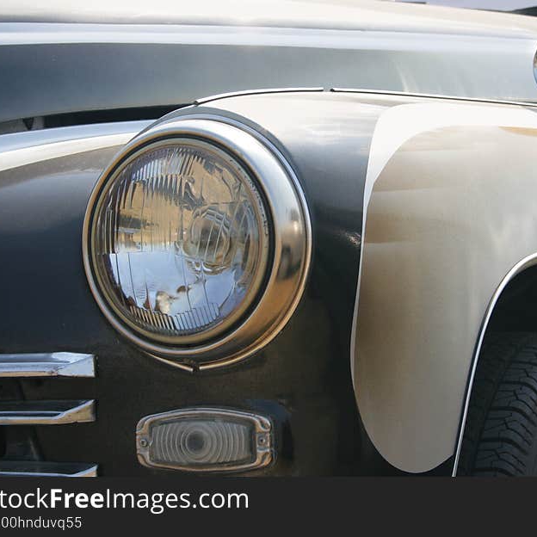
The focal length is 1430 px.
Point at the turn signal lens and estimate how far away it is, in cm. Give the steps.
Position in the image: (205, 440)
Opposite edges: (138, 440), (270, 440)
Size in the image = 270 - 138 = 132 px
True size: about 11.9 cm
Depth = focal length * true size / size in the image = 1430 * 11.9 / 132 = 128.9 cm
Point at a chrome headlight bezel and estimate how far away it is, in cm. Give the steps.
Position in the image: (279, 237)
Opposite edges: (219, 366), (227, 120)
Size in the image = sqrt((227 - 219)^2 + (366 - 120)^2) = 246 px
True size: about 21.9 cm
Depth = focal length * true size / size in the image = 1430 * 21.9 / 246 = 127.3 cm
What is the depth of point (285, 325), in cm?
127.8
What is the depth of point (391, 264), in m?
1.294
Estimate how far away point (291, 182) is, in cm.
128.5
